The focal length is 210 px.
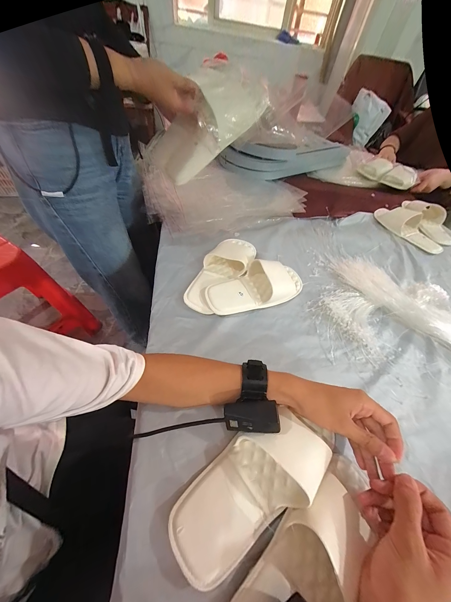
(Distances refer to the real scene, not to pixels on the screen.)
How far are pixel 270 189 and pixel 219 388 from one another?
0.687 meters

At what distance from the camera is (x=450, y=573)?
7.33 inches

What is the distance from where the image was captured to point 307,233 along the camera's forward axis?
0.624m

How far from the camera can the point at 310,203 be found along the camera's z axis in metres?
0.730

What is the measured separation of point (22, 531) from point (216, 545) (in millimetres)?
314

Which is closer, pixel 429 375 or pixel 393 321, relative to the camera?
pixel 429 375

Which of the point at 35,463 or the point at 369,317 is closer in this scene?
the point at 35,463

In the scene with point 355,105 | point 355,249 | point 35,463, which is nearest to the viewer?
point 35,463

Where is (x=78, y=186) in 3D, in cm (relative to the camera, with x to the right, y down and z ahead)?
(-31.9, -24.8, 45.6)

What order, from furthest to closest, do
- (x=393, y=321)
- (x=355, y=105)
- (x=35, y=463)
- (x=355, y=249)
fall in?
(x=355, y=105) → (x=355, y=249) → (x=393, y=321) → (x=35, y=463)

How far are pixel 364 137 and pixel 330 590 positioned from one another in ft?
8.299

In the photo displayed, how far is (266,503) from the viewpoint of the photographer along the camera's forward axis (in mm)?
250

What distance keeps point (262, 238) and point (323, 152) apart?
589 millimetres

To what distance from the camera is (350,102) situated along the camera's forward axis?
74.02 inches

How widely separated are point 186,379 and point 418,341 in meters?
0.456

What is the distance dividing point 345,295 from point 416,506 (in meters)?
0.352

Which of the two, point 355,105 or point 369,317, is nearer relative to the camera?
point 369,317

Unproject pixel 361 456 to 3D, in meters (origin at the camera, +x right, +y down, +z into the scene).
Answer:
(0.181, 0.207, 0.280)

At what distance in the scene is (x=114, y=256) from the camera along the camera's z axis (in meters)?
0.605

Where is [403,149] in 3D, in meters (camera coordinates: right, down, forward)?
(0.908, -0.774, 1.071)

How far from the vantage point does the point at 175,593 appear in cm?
21.8

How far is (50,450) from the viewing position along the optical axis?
1.156ft

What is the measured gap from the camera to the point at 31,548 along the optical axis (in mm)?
310
